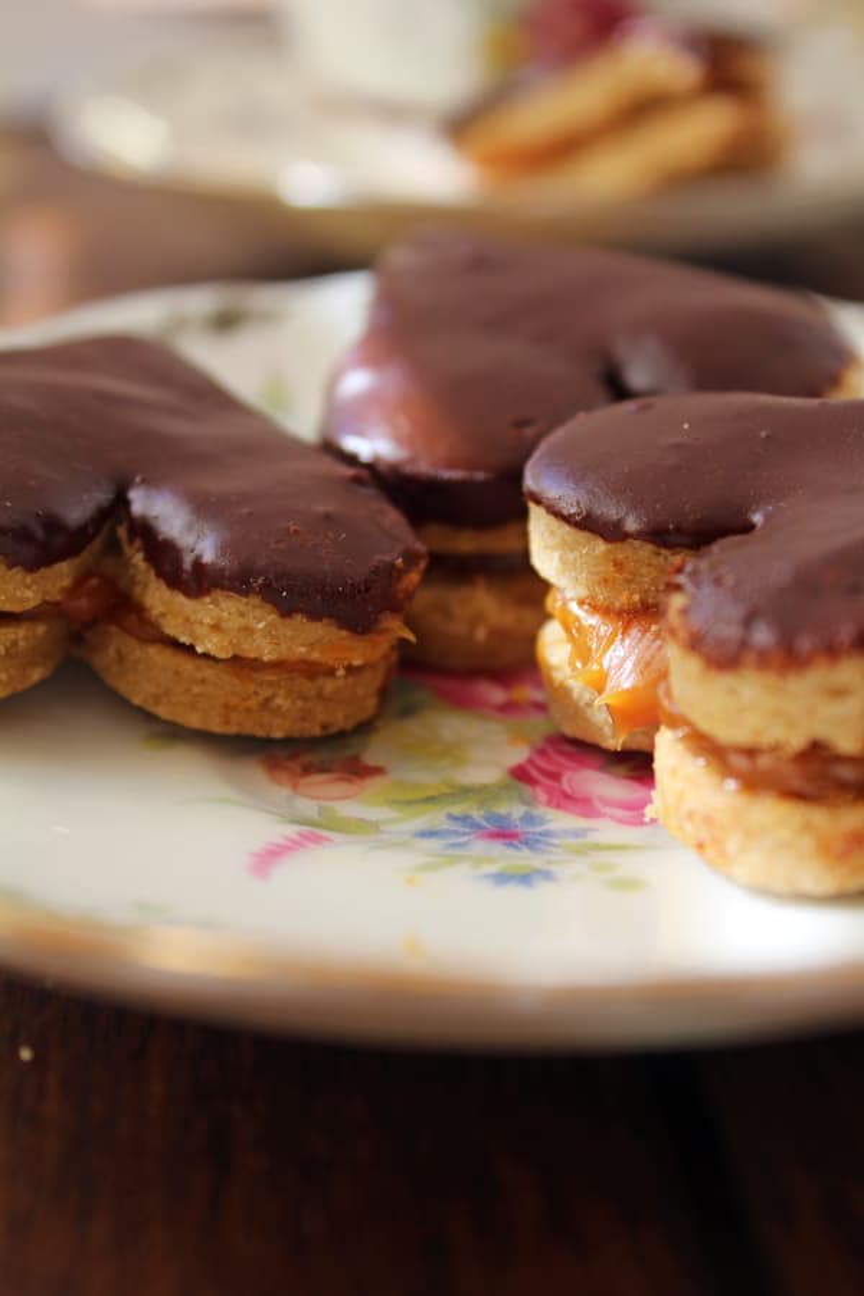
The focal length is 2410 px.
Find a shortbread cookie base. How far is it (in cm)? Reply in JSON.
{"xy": [236, 687], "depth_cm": 23.8}
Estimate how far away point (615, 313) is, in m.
0.28
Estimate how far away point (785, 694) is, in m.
0.20
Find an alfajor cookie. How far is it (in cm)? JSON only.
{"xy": [627, 115], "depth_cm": 41.6}
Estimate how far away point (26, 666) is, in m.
0.24
